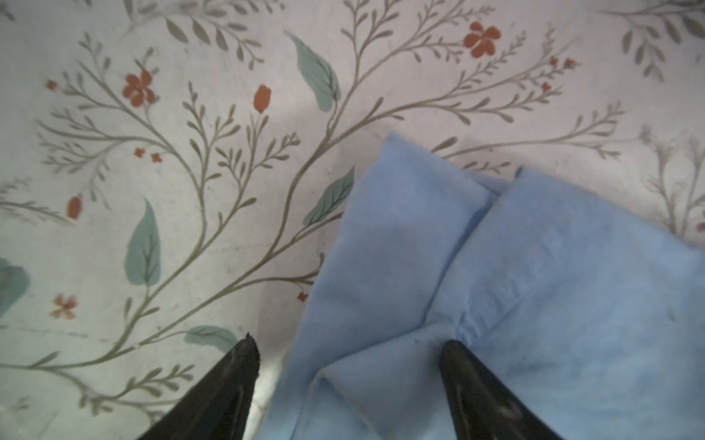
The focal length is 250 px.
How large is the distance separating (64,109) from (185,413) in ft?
0.382

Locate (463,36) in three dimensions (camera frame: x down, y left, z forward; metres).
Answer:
(-0.070, -0.047, 0.102)

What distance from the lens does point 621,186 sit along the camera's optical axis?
10.9 cm

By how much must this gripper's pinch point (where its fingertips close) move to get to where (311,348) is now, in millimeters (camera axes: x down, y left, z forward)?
(-1, 16, 4)

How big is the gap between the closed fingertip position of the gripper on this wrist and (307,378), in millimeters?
21

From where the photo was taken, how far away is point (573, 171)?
4.23 inches

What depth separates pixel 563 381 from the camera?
3.87 inches

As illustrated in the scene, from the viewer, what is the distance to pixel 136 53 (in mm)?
97

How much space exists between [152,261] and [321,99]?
93mm

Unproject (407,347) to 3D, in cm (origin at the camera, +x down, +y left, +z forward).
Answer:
(4.7, -2.2, 9.4)

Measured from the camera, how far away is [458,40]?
10.2 centimetres

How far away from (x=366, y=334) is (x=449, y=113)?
0.092 metres

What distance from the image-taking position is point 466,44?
10.3 centimetres

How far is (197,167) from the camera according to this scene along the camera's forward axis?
100mm

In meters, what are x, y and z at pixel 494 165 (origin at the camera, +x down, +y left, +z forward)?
(-0.020, -0.062, 0.106)

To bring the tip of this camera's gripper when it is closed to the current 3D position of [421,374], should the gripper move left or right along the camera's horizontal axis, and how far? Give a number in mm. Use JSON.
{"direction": "right", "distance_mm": 27}

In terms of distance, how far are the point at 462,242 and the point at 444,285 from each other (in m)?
0.018

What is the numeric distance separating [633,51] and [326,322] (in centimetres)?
17.0

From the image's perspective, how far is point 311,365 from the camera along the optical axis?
0.099 meters

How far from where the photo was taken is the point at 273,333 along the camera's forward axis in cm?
10.4

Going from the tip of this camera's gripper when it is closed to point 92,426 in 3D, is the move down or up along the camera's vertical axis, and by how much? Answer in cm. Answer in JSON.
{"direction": "down", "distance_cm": 3.2}

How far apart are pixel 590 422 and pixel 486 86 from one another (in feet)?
0.445
